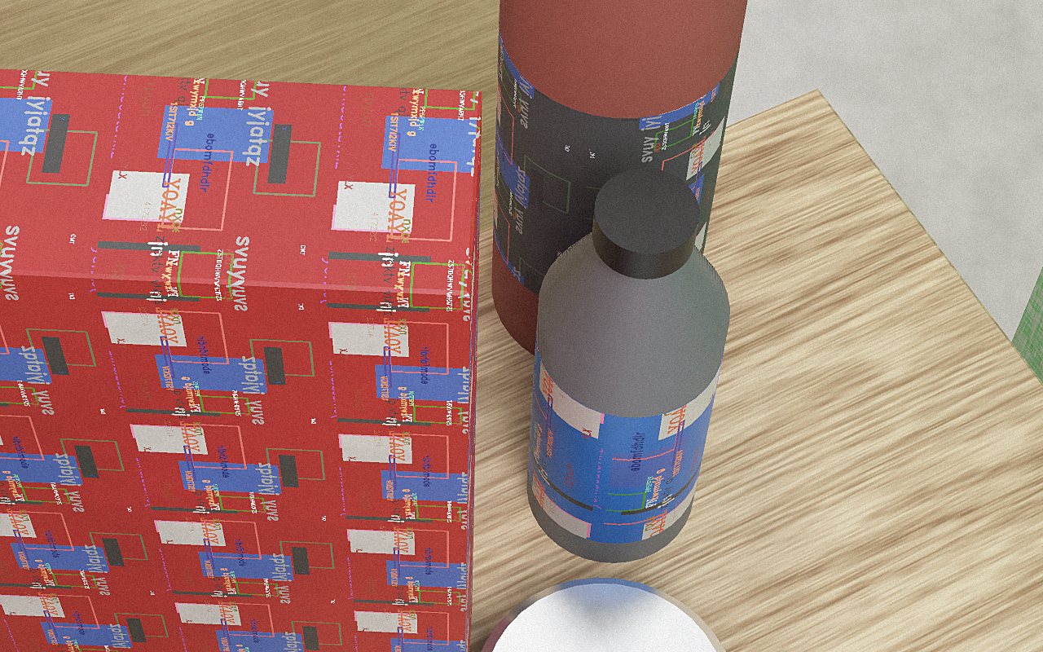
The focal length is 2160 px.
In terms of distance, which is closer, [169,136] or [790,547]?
[169,136]

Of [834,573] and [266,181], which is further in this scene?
[834,573]

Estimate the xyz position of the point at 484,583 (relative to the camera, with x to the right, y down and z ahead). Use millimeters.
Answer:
(-13, 88, 737)

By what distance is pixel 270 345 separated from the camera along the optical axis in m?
0.49

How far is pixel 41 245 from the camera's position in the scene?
0.47 metres

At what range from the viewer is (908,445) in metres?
0.77

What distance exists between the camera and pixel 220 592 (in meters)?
0.60

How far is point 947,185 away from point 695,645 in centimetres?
132.9

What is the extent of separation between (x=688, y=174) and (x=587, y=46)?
0.08 m

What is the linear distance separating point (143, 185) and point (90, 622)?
18.6cm

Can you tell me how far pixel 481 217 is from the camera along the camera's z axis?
4.295ft

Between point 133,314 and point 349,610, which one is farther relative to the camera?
point 349,610

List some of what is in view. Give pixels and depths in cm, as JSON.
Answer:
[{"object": "bottle", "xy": [625, 373], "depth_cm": 64.1}]

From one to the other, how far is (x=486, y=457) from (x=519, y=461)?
12 mm

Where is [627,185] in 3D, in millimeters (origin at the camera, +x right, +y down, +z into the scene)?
(30, -40, 621)

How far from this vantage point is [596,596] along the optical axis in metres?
0.70

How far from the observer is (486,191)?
1289 mm

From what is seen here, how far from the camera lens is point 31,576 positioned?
595 millimetres
